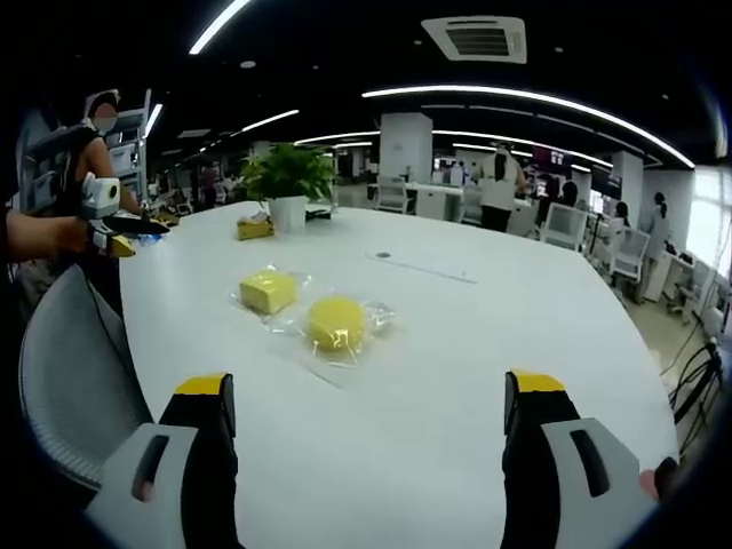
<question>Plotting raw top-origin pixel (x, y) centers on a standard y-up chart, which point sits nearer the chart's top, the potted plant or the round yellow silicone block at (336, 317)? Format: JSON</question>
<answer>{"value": "the round yellow silicone block"}</answer>
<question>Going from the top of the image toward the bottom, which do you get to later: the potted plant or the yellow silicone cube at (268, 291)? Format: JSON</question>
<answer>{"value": "the yellow silicone cube"}</answer>
